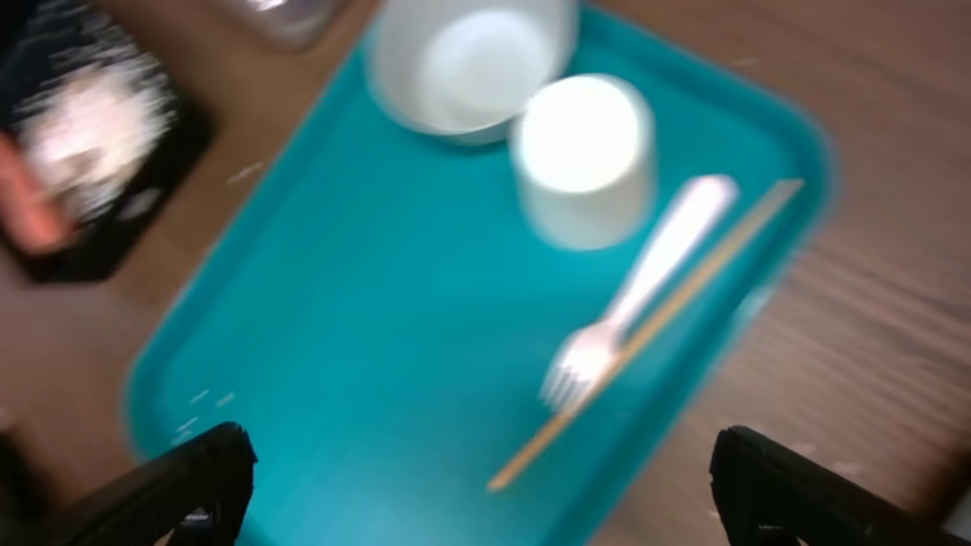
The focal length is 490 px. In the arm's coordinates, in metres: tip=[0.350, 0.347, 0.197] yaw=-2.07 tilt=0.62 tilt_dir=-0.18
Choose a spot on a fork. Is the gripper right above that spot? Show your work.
Fork: at (637, 288)
Going straight down, the gripper lands at: (555, 384)
Error right in the image ~ 0.047 m
Error up in the image ~ 0.053 m
Image right, in the arm's axes = (cos(yaw), sin(yaw)) = (cos(-2.07), sin(-2.07)) = (-0.479, -0.878)
Image up, in the arm's axes = (-sin(yaw), cos(yaw)) = (0.878, -0.479)
Move = error right * image right + error up * image up = 0.047 * (-0.479, -0.878) + 0.053 * (0.878, -0.479) = (0.024, -0.067) m
New position = tip + move = (0.350, 0.347) + (0.024, -0.067) = (0.374, 0.280) m
Distance to move = sqrt(0.024**2 + (-0.067)**2) = 0.071 m
Lined up (within 0.02 m)? 0.071 >= 0.02, so no
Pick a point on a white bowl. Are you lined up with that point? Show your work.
White bowl: at (472, 69)
Going straight down, the gripper lands at: (555, 384)
Error right in the image ~ -0.050 m
Error up in the image ~ 0.203 m
Image right, in the arm's axes = (cos(yaw), sin(yaw)) = (cos(-2.07), sin(-2.07)) = (-0.479, -0.878)
Image up, in the arm's axes = (-sin(yaw), cos(yaw)) = (0.878, -0.479)
Move = error right * image right + error up * image up = -0.050 * (-0.479, -0.878) + 0.203 * (0.878, -0.479) = (0.202, -0.053) m
New position = tip + move = (0.350, 0.347) + (0.202, -0.053) = (0.552, 0.294) m
Distance to move = sqrt(0.202**2 + (-0.053)**2) = 0.209 m
Lined up (within 0.02 m)? 0.209 >= 0.02, so no
